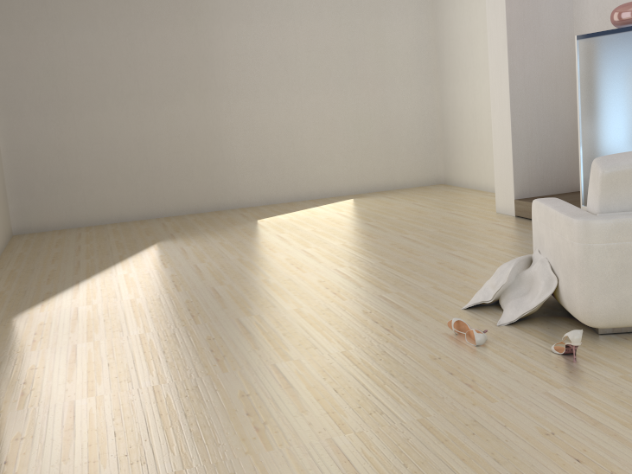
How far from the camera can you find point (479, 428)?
9.05 ft

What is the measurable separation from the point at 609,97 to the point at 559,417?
3591 millimetres

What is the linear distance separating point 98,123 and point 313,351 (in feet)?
19.6

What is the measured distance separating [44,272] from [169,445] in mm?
3990

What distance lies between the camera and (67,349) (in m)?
4.16

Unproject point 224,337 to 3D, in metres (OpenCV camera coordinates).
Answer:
(-0.49, 0.54, 4.14)

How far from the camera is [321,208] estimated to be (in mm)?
8868

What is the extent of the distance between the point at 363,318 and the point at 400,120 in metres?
6.04

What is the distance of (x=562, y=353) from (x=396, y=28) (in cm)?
705

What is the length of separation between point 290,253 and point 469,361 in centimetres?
305

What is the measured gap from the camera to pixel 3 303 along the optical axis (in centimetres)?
541

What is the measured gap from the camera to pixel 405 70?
9827mm

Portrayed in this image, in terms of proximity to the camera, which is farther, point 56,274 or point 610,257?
point 56,274

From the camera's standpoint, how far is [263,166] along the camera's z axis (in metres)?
9.48

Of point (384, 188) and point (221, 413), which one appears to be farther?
point (384, 188)

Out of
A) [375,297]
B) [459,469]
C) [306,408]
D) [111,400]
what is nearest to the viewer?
[459,469]

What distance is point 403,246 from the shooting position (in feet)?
20.3

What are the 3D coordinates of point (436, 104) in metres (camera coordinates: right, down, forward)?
(1.58, -1.75, 10.02)

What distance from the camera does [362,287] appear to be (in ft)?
16.3

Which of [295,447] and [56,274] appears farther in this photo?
[56,274]

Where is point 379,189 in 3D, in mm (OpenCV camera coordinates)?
(834, -615, 9962)

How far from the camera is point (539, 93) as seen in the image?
7040mm

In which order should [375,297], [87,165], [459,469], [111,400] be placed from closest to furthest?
1. [459,469]
2. [111,400]
3. [375,297]
4. [87,165]
